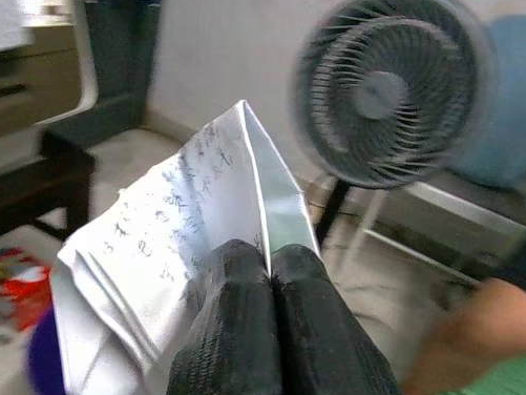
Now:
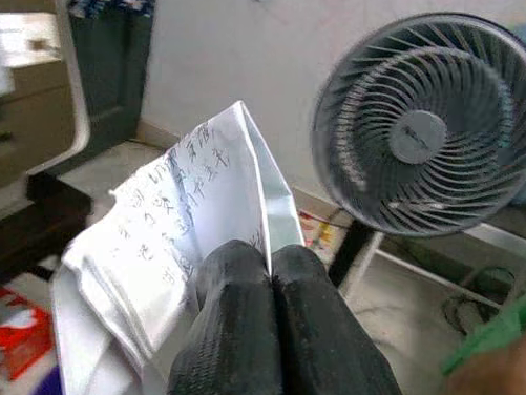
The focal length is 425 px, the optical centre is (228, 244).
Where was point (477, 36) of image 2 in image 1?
[430, 6]
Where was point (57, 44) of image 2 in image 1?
[69, 11]
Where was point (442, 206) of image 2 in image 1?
[401, 158]
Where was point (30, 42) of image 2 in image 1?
[47, 7]
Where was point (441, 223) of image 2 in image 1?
[400, 173]
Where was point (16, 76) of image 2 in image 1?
[33, 32]
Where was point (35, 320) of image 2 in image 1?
[43, 275]
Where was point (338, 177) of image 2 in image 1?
[314, 135]
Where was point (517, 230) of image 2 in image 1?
[498, 208]
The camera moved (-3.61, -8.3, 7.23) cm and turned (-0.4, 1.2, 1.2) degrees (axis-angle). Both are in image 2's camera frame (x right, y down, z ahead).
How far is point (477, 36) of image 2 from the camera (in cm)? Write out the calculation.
In image 1: (430, 6)
Lens distortion: small
Without the rotation = (430, 6) rotated by (0.4, -1.2, -1.2) degrees = (415, 0)
Shift in x = 415 - 477 = -62 px
Pixels from centre = 415 - 228 = 187 px
Depth = (focal length * move right - pixels from centre * move ahead) / shift = (425 * (-3.61) - 187 * 7.23) / (-62) = (-1534.25 - 1352.01) / (-62) = -2886.26 / (-62) = 46.6 cm
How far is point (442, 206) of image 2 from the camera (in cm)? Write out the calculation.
In image 1: (401, 158)
Lens distortion: small
Without the rotation = (401, 158) rotated by (0.4, -1.2, -1.2) degrees = (389, 152)
Shift in y = 152 - 206 = -54 px
Pixels from centre = 152 - 244 = -92 px
Depth = (focal length * move down - pixels from centre * move ahead) / shift = (425 * (-8.3) - (-92) * 7.23) / (-54) = (-3527.5 - (-665.16)) / (-54) = -2862.34 / (-54) = 53.0 cm
